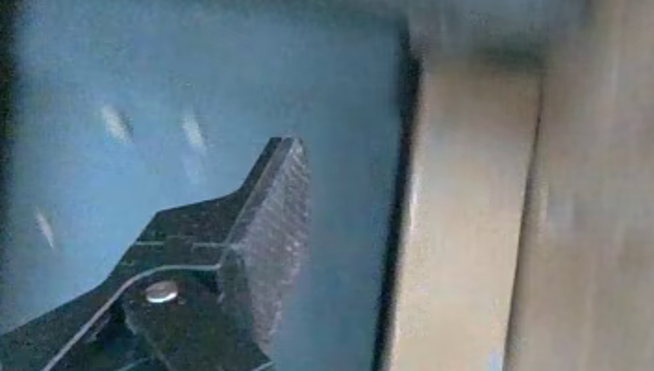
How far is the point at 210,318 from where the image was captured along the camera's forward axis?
0.104m

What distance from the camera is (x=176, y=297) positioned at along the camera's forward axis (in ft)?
0.355

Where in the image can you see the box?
(460,262)

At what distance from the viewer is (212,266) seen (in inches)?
4.51

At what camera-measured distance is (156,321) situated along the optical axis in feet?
0.342

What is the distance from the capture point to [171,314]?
0.344ft
